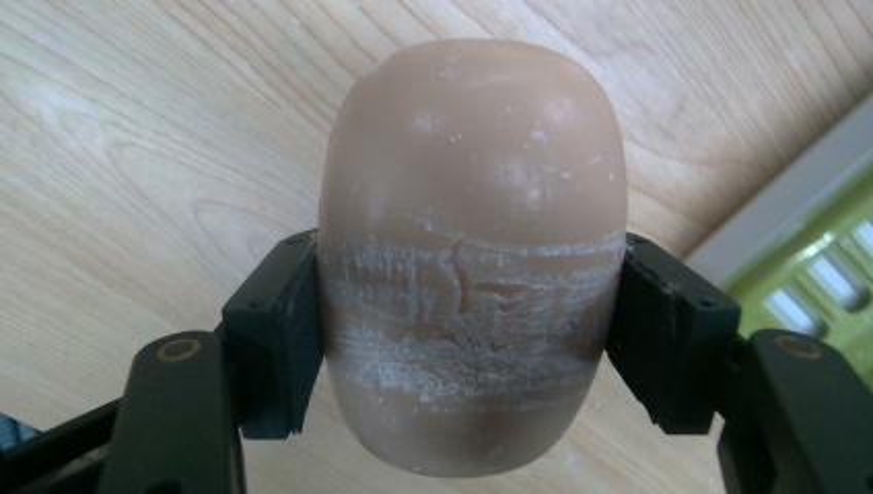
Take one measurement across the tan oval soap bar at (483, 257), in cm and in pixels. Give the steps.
Actual size ≈ 5.5 cm
Edges: (318, 257), (622, 257)
Size in the image = 622 - 318 = 304 px
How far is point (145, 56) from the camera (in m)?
0.130
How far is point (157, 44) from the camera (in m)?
0.129
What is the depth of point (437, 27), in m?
0.130
